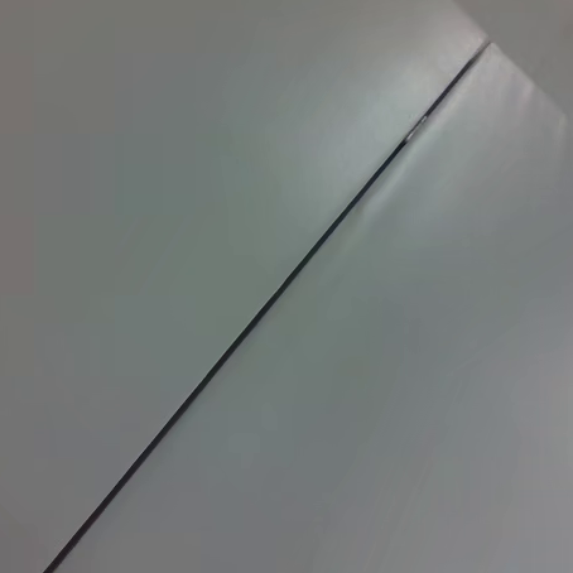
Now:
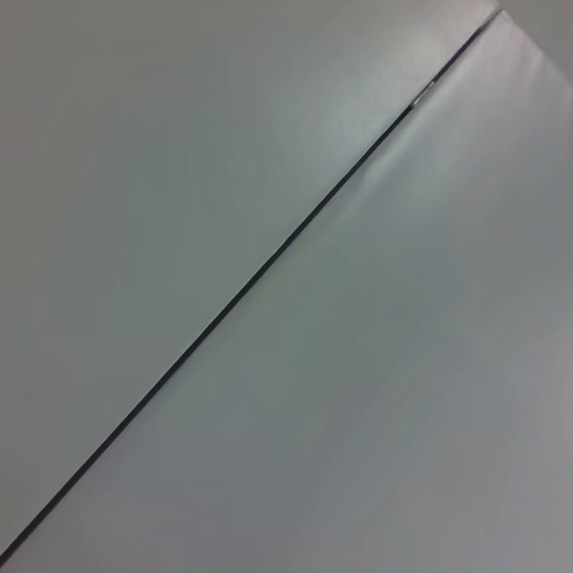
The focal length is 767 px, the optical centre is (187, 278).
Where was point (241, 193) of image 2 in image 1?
[240, 233]
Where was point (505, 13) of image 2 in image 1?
[494, 45]
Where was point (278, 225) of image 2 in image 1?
[278, 263]
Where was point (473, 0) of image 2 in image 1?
[462, 33]
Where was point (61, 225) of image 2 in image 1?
[61, 272]
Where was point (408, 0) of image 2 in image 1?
[398, 36]
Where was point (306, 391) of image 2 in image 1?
[312, 431]
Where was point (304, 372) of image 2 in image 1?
[310, 412]
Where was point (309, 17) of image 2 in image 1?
[301, 56]
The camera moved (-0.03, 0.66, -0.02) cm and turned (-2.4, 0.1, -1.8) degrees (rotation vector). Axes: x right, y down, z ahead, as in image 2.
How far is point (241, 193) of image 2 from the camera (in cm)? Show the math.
Match in image 1: (240, 233)
Lens distortion: small
Without the rotation = (240, 233) rotated by (2.4, -0.1, 1.8) degrees = (241, 202)
Disparity in y = 202 - 193 = 9 px, too small to triangulate
Estimated depth: about 52.9 cm
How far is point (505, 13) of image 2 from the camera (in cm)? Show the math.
Match in image 1: (494, 45)
Lens distortion: small
Without the rotation = (494, 45) rotated by (2.4, -0.1, 1.8) degrees = (504, 20)
Disparity in y = 20 - 13 = 7 px, too small to triangulate
Estimated depth: about 76.5 cm
